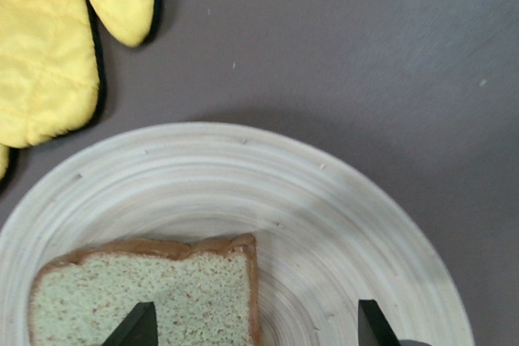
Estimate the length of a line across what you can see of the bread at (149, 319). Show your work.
Actual span ≈ 13.6 cm
Opposite edges: (29, 324), (257, 315)
Span in pixels = √((257 − 29)² + (324 − 315)²) = 228 px
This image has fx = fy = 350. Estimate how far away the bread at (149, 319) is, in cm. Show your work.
Distance from the camera = focal length × actual span ÷ span in pixels = 350 × 13.6 ÷ 228 = 20.9 cm
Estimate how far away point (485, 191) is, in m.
0.202
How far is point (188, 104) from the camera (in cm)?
22.2
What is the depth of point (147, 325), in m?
0.140
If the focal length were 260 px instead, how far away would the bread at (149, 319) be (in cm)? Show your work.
Distance from the camera = focal length × actual span ÷ span in pixels = 260 × 13.6 ÷ 228 = 15.5 cm
